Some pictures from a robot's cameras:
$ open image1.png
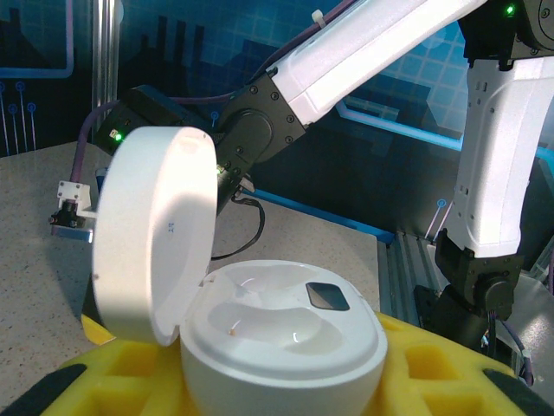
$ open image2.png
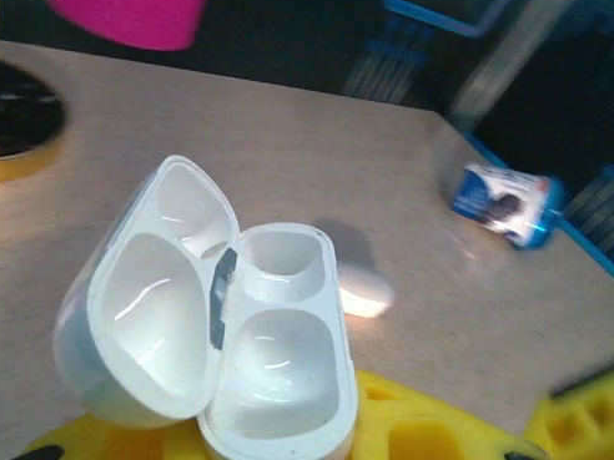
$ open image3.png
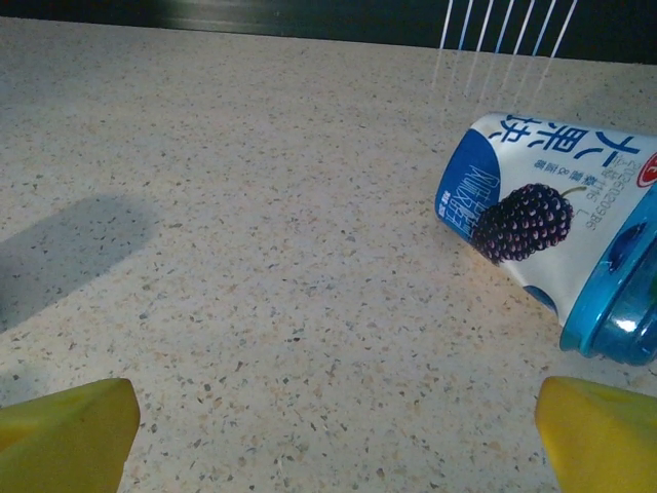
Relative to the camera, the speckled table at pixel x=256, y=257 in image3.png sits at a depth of 8.6 inches.
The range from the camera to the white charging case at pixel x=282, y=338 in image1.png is 2.2 inches.
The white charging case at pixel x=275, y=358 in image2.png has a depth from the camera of 2.9 inches.
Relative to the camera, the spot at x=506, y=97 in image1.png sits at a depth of 11.4 inches.
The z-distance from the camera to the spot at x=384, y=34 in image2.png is 27.9 inches.
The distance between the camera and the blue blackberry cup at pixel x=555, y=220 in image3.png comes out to 6.3 inches.
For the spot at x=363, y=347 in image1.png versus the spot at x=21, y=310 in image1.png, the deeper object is the spot at x=21, y=310 in image1.png.
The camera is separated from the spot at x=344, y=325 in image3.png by 7.5 inches.
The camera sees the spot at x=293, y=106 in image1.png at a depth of 10.8 inches.
